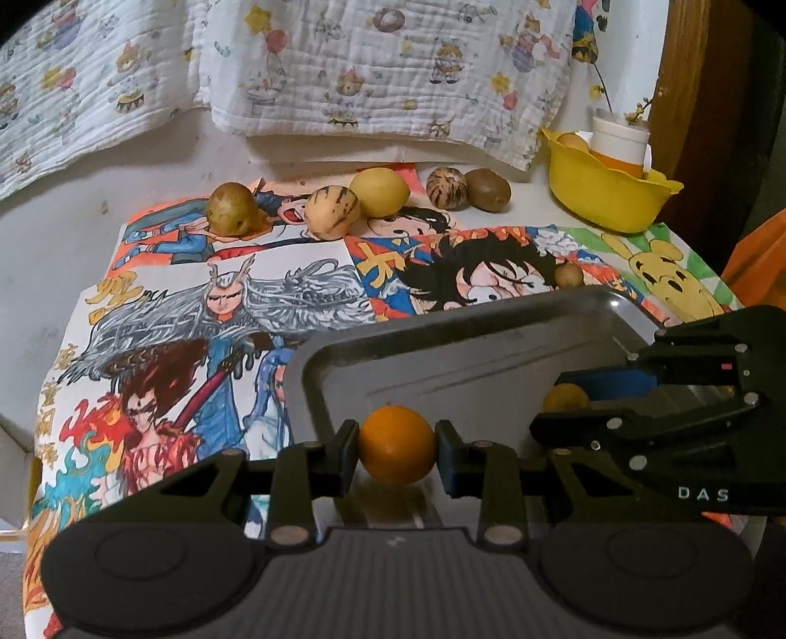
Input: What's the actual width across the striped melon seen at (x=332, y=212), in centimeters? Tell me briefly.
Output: Probably around 5.2 cm.
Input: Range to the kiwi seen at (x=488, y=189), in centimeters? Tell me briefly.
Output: That's 39.3 cm.
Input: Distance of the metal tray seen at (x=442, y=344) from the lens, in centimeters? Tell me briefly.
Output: Somewhere near 24.5 cm.
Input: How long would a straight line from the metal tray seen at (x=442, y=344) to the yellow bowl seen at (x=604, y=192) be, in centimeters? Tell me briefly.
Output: About 32.5 cm.
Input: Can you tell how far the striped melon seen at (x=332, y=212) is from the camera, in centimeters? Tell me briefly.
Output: Depth: 30.2 cm.
